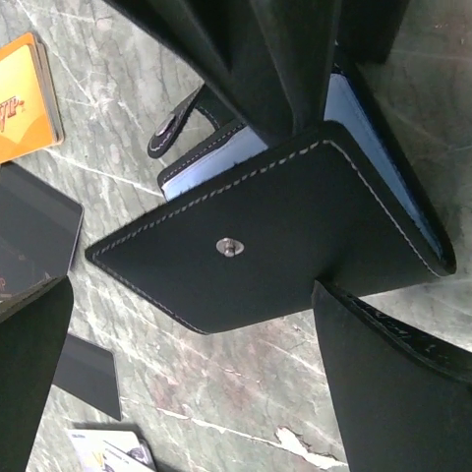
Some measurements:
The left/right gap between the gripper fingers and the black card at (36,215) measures 105 millimetres left.
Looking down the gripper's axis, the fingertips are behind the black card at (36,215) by 101 millimetres.
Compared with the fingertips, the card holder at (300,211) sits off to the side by 31 millimetres right.
